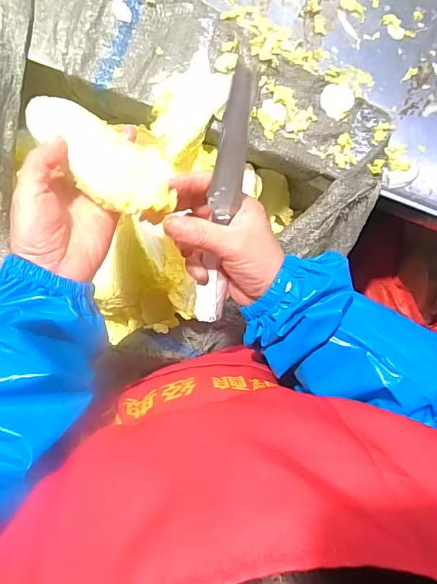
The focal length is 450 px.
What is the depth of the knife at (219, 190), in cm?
36.2
